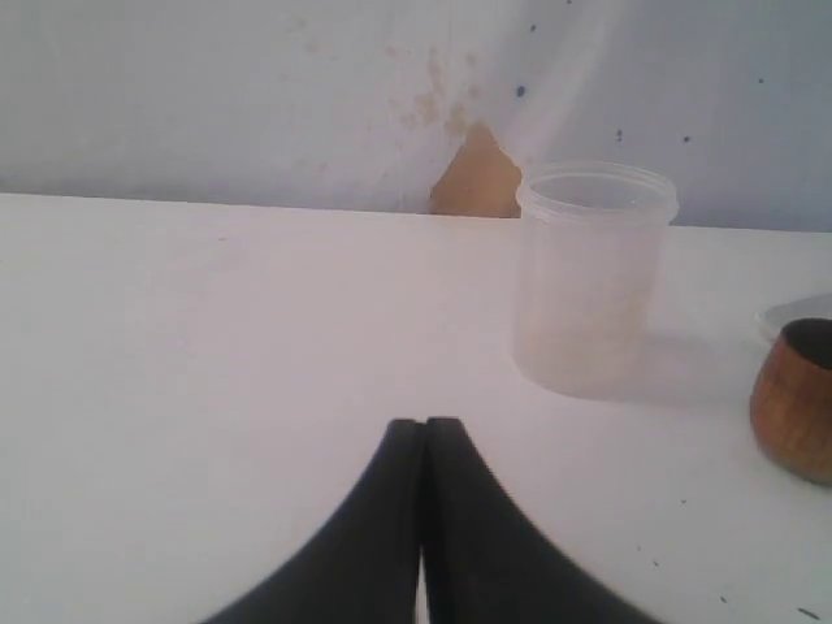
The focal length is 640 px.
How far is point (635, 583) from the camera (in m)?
0.319
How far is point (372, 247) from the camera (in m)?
0.662
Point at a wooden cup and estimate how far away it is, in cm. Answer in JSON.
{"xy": [793, 390], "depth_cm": 36.3}
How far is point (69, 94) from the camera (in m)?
0.751
